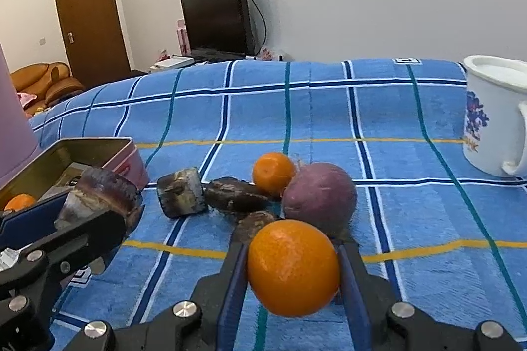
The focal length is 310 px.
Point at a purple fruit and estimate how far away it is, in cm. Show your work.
Location: (318, 198)
Opposite edges: (290, 182), (354, 209)
Size in pixels = √((354 − 290)² + (209 − 182)²) = 69 px
Actual size ≈ 4.4 cm
Depth = focal length × actual size ÷ size in pixels = 310 × 4.4 ÷ 69 = 19.8 cm
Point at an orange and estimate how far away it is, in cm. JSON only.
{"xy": [291, 264], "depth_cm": 10.5}
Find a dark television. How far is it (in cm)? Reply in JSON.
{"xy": [217, 18], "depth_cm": 176.0}
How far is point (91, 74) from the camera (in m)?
3.470
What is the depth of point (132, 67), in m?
3.896
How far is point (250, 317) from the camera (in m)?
0.159
